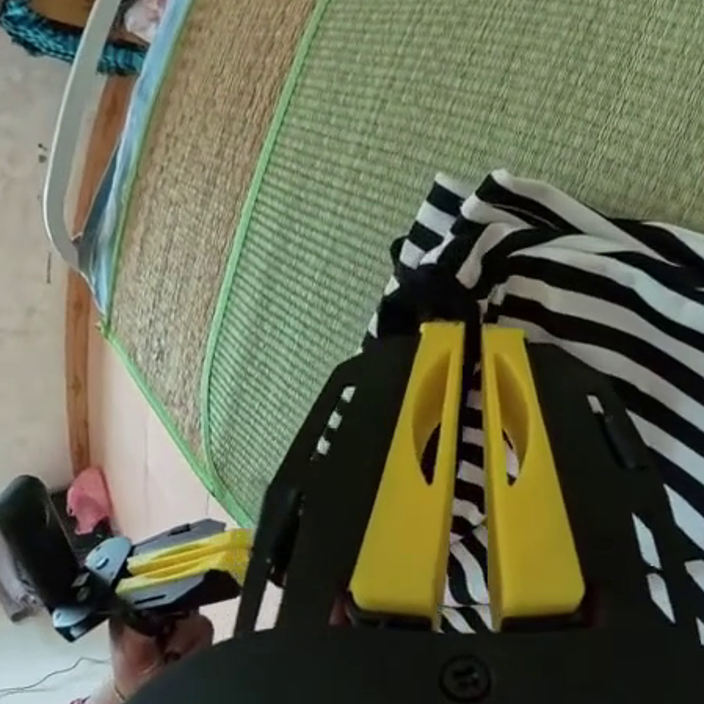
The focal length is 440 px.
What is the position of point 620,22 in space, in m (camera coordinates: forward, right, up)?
(0.176, 0.142, 0.193)

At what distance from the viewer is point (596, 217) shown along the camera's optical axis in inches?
7.14

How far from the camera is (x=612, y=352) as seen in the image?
0.182 meters

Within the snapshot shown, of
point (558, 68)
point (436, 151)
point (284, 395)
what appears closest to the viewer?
point (558, 68)

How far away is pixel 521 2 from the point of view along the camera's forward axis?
0.215m

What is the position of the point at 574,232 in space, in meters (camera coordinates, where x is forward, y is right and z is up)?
(0.194, 0.109, 0.060)

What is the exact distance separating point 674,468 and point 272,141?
1.321 feet

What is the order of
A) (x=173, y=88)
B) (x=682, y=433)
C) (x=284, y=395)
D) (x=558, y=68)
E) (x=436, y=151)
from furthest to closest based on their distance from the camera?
(x=173, y=88)
(x=284, y=395)
(x=436, y=151)
(x=558, y=68)
(x=682, y=433)

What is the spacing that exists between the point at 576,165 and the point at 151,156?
1.925 feet

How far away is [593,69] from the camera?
19.2 centimetres

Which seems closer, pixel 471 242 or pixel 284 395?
pixel 471 242

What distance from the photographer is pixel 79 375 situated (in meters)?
3.481

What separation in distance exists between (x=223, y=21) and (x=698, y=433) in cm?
63.6

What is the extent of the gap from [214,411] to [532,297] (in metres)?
0.364

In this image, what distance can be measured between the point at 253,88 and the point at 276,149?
98 millimetres

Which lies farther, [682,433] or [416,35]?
[416,35]

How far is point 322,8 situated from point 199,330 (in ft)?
1.139

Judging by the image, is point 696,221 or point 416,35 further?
point 416,35

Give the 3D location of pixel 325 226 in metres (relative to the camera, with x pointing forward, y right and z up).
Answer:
(0.340, -0.023, 0.097)

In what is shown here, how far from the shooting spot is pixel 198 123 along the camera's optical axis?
487 mm

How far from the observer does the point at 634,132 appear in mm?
182

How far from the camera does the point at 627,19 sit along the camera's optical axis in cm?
17.2

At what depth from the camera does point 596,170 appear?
0.199 metres
